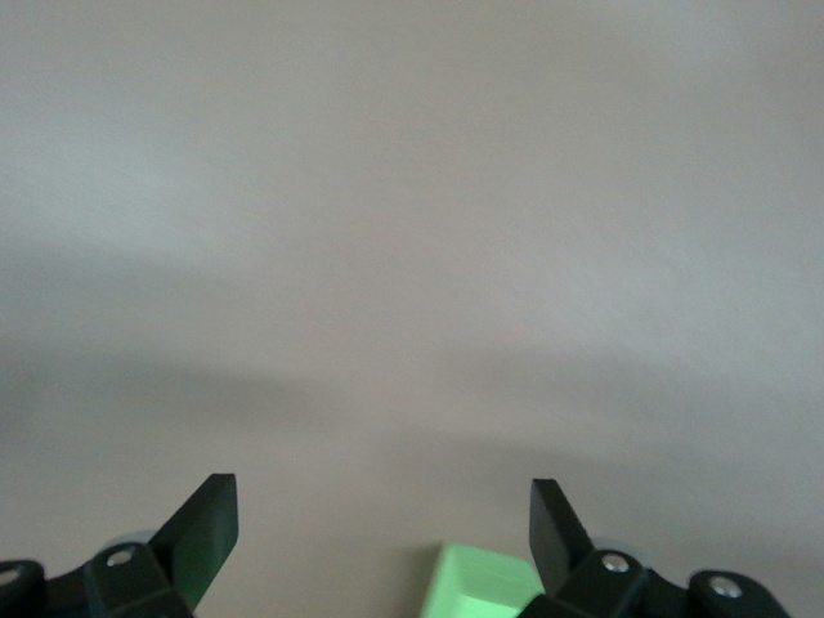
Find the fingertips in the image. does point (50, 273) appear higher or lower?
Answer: higher
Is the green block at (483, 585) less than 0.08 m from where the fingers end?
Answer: nope
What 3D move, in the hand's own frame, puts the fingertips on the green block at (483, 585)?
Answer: right: 0.052 m, then down: 0.116 m, then forward: 0.131 m
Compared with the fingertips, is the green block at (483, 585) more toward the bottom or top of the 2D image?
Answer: bottom
